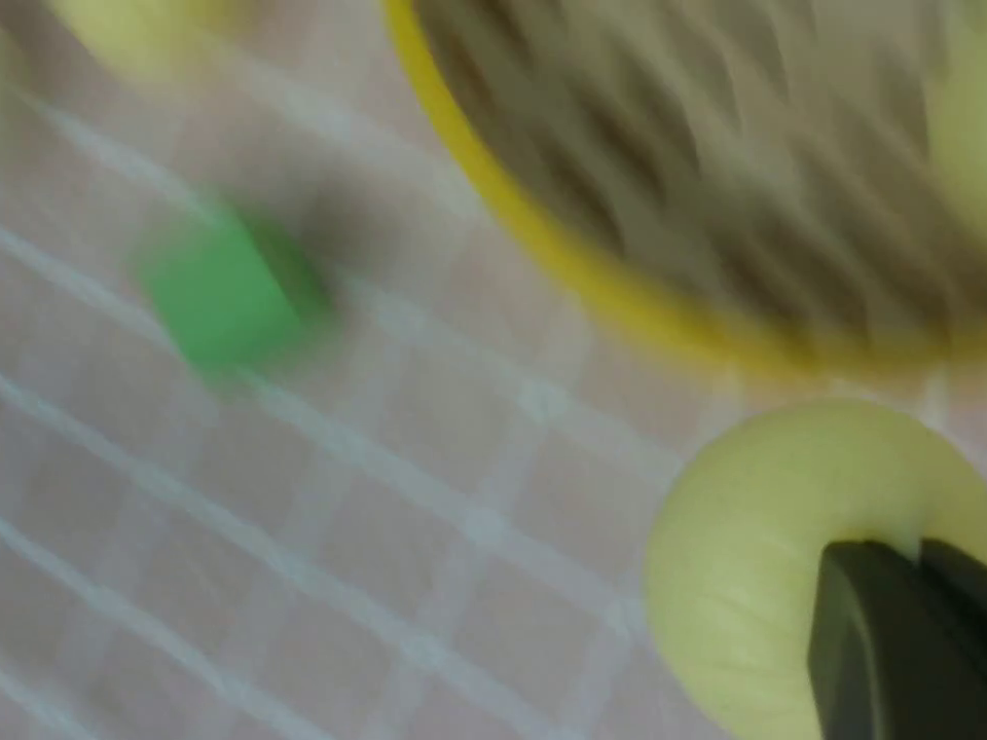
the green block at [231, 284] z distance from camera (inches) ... 10
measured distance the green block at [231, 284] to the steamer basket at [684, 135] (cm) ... 12
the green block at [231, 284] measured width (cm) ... 4
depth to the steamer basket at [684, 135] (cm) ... 24
